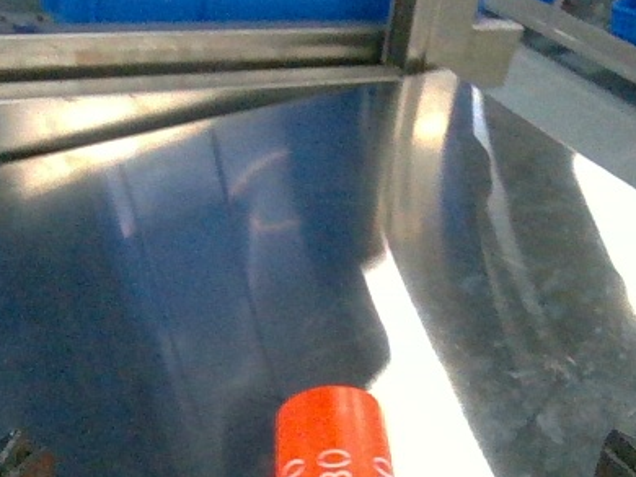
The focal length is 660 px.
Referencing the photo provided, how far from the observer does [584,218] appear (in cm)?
48.3

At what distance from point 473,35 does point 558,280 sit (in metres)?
0.32

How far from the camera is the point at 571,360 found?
362mm

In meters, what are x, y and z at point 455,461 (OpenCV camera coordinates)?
(0.063, 0.103, 0.300)

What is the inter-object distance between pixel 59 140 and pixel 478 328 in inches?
13.35

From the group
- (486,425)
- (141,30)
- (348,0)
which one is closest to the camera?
(486,425)

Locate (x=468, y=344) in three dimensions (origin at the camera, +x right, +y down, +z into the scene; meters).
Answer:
(0.082, 0.059, 0.366)

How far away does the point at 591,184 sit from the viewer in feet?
1.72

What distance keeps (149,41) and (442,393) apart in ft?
1.20

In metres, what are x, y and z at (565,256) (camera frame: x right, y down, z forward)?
(0.159, 0.013, 0.443)

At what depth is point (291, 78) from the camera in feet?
1.97

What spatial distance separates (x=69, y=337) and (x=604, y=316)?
1.000 ft

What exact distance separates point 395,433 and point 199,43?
1.241ft

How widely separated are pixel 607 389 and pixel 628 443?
281 millimetres

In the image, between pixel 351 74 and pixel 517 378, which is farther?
pixel 351 74

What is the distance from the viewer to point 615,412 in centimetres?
33.5

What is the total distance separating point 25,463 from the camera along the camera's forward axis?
8.5 centimetres

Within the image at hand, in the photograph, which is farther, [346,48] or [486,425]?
[346,48]

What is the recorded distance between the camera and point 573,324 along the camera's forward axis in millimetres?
387

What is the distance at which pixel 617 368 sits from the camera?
360 millimetres

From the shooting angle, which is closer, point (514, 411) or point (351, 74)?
point (514, 411)

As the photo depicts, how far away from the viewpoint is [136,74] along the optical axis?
54.0 centimetres

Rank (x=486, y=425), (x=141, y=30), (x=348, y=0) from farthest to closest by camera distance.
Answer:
(x=348, y=0) → (x=141, y=30) → (x=486, y=425)
